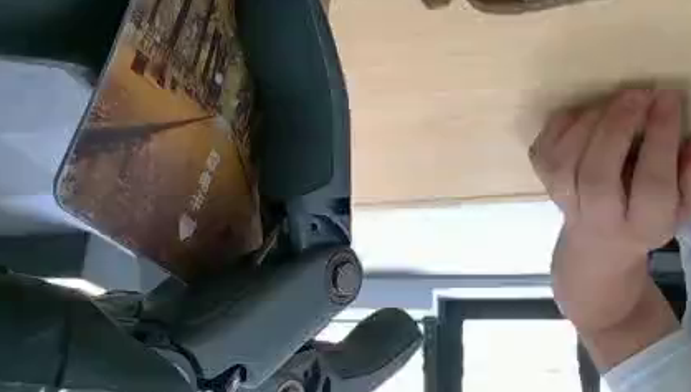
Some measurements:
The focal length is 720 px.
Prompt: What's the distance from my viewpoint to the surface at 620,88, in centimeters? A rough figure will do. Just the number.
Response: 41

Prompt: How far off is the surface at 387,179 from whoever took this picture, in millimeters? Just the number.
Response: 558

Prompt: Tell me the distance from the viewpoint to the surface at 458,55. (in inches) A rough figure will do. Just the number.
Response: 15

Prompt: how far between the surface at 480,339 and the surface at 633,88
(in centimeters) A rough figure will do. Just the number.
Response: 361

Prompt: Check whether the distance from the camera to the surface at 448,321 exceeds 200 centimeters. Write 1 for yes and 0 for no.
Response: 1

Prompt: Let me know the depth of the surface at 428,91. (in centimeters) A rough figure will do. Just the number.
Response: 42

